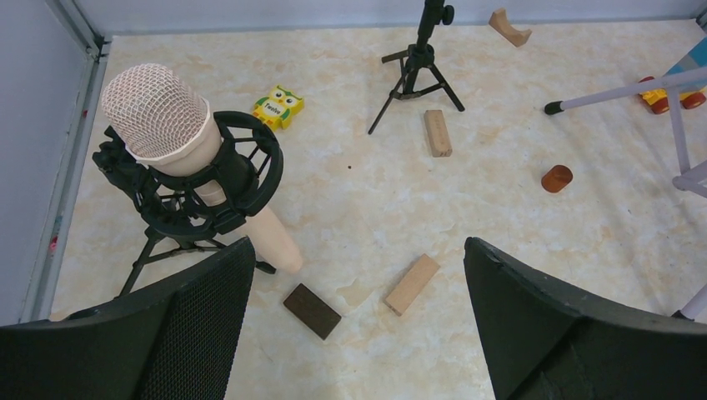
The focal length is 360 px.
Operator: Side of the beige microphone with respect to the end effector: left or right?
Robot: left
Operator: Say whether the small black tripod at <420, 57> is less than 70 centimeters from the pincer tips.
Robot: yes
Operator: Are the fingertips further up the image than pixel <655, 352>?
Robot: yes
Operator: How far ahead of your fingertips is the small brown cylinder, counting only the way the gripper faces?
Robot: 25.3 centimeters
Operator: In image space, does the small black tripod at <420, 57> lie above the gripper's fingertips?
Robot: yes
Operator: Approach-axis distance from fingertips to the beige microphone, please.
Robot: 6.3 centimeters
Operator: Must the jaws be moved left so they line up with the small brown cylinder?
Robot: no
